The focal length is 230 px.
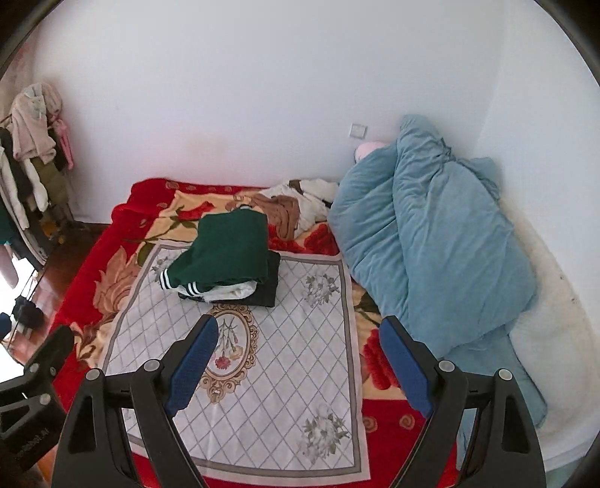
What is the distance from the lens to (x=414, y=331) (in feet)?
2.48

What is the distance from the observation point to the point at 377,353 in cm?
79.3

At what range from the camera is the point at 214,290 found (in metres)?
0.84

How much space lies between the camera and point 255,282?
2.825ft

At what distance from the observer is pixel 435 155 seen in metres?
0.97

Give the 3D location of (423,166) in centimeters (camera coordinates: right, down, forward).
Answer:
(63.5, -41.0, 95.9)

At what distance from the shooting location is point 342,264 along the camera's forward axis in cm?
112.3

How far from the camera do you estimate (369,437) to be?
53.0 cm

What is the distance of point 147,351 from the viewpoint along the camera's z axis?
0.66m
